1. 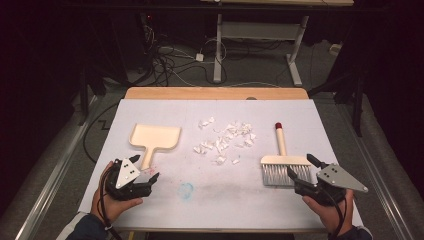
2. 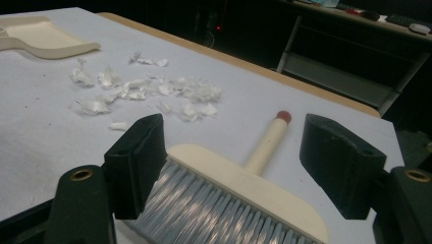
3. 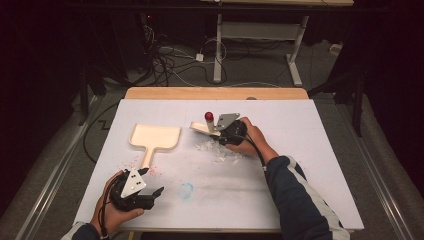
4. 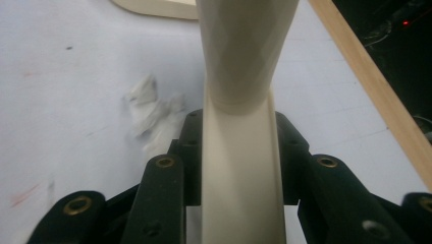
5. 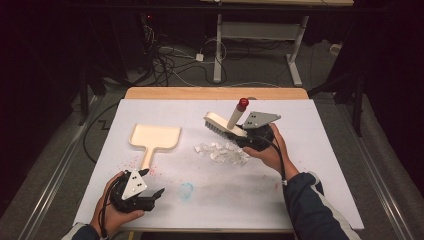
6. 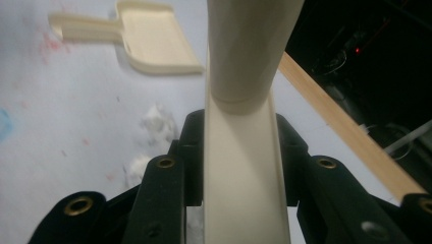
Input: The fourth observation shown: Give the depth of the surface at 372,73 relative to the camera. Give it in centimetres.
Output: That's 29.9 cm.
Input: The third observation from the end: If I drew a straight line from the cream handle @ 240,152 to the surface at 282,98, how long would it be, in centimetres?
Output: Straight line: 12.8 cm.
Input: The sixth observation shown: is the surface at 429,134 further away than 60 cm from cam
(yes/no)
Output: yes
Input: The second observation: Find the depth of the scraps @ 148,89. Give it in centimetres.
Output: Around 34.5 cm.
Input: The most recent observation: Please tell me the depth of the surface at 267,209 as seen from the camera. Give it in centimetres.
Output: About 6.9 cm from the camera.
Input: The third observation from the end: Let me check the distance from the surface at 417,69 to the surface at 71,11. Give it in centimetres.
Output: approx 172.7 cm
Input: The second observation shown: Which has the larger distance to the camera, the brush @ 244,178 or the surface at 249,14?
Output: The surface at 249,14, it's more distant.
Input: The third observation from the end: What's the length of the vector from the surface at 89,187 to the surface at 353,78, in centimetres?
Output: Just about 26.9 cm.
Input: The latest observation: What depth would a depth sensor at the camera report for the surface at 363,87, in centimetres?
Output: Estimated at 157.4 cm.
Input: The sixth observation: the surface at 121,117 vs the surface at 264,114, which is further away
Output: My answer is the surface at 121,117.
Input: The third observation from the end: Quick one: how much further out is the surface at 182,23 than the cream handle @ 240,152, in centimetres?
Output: By about 11.1 cm.
